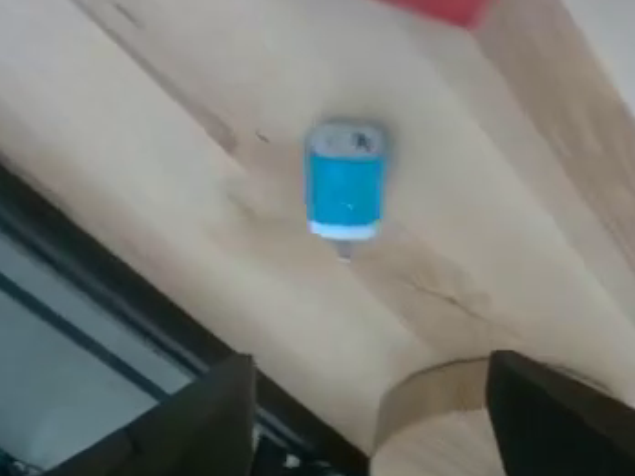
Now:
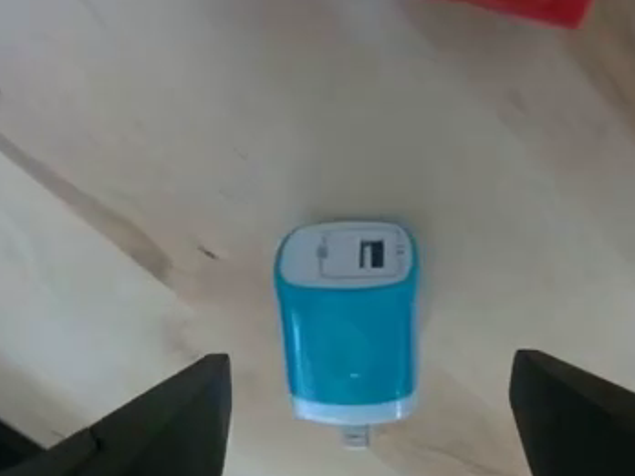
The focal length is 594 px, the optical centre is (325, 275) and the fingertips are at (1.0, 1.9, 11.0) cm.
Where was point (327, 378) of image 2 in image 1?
[332, 208]
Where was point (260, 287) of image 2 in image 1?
[291, 160]
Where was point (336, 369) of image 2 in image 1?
[338, 202]
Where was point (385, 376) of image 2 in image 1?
[364, 209]
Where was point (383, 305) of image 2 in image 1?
[365, 170]
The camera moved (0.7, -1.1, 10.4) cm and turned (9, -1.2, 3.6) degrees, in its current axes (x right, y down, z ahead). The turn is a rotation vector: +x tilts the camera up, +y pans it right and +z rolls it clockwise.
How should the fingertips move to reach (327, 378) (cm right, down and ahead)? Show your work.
In image 1: (332, 208)
Lens distortion: small
Without the rotation = (332, 208) rotated by (-9, 1.2, -3.6) degrees = (343, 301)
Parallax in y = 301 − 378 = -77 px
Pixels from centre = 301 − 275 = 26 px
Depth = (focal length × move down − pixels from centre × move ahead) / parallax = (594 × (-1.1) − 26 × 10.4) / (-77) = (-653.4 − 270.4) / (-77) = -923.8 / (-77) = 12.0 cm
Right of the camera = (x − centre x) × depth / focal length = (327 − 325) × 12.0 / 594 = 0.0 cm
Down from the camera = (y − centre y) × depth / focal length = (378 − 275) × 12.0 / 594 = 2.1 cm
From the fingertips = (right, down, depth) − fingertips = (0.0, 2.1, 12.0) − (1.0, 1.9, 11.0) = (-1.0, 0.2, 1.0) cm
Would the fingertips close on that exact spot? maybe
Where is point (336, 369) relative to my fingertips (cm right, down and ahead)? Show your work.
In image 1: (338, 202)
Lens distortion: small
Without the rotation = (338, 202) rotated by (-9, 1.2, -3.6) degrees = (349, 295)
Parallax in y = 295 − 369 = -74 px
Pixels from centre = 295 − 275 = 20 px
Depth = (focal length × move down − pixels from centre × move ahead) / parallax = (594 × (-1.1) − 20 × 10.4) / (-74) = (-653.4 − 208) / (-74) = -861.4 / (-74) = 11.6 cm
Right of the camera = (x − centre x) × depth / focal length = (336 − 325) × 11.6 / 594 = 0.2 cm
Down from the camera = (y − centre y) × depth / focal length = (369 − 275) × 11.6 / 594 = 1.8 cm
From the fingertips = (right, down, depth) − fingertips = (0.2, 1.8, 11.6) − (1.0, 1.9, 11.0) = (-0.8, -0.1, 0.6) cm
Would the fingertips close on that exact spot? maybe
